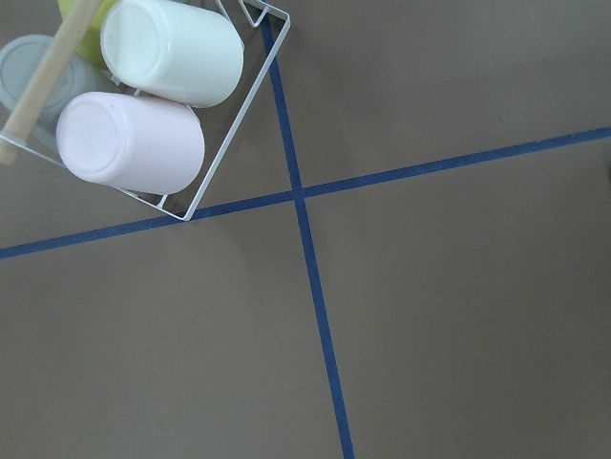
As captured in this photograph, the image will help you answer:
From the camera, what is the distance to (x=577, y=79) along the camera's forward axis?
42.9 cm

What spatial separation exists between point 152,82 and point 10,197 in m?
0.263

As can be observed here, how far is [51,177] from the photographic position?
45.2 centimetres

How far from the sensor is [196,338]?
0.429m

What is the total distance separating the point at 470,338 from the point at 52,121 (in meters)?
0.386

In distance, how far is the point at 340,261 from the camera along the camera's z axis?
428 mm

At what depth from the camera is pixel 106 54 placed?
0.295 meters

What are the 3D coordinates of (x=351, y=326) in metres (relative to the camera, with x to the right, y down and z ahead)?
(0.043, 0.090, 0.422)

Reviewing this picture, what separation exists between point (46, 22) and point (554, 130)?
52.9cm

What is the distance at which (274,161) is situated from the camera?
440mm

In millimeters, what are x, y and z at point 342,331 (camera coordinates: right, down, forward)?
(34, 94, 422)

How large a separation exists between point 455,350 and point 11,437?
438 mm

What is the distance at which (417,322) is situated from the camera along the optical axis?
1.373ft

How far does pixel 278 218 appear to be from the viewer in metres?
0.435

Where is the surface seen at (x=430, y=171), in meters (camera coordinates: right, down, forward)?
(0.120, -0.058, 0.430)

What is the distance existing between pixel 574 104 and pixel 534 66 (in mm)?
53

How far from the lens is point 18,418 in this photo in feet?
1.421

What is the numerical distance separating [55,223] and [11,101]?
0.620 feet
